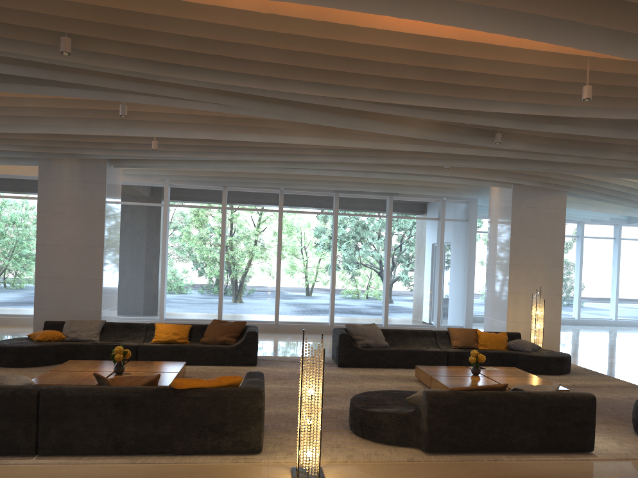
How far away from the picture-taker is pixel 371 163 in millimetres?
10662

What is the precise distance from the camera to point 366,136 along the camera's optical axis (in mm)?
8586

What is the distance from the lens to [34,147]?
405 inches

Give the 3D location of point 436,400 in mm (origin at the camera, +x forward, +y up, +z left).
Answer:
(5076, -1465, -1072)

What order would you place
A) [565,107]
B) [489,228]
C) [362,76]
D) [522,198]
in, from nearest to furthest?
[362,76]
[565,107]
[522,198]
[489,228]

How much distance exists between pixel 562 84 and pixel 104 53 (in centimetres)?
469

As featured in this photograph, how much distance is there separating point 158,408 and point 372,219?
10269mm

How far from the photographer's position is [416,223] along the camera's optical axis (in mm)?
14662

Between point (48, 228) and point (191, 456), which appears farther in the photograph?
point (48, 228)

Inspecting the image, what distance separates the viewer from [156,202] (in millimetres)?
14008

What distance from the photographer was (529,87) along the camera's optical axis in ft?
20.1

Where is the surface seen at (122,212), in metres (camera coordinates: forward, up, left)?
(13.92, 0.64, 4.73)

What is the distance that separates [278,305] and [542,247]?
6.29 metres

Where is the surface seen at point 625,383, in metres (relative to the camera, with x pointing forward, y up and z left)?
(8.81, -2.30, -4.88)

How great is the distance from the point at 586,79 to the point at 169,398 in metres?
5.10

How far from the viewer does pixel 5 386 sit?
4796 mm

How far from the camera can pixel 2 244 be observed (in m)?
13.6

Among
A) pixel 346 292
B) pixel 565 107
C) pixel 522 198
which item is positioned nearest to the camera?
pixel 565 107

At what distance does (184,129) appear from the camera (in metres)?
8.42

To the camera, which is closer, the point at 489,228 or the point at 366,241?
the point at 489,228

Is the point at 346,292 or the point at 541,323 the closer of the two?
the point at 541,323

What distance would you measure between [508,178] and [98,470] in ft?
30.4

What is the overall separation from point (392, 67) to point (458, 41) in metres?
0.69
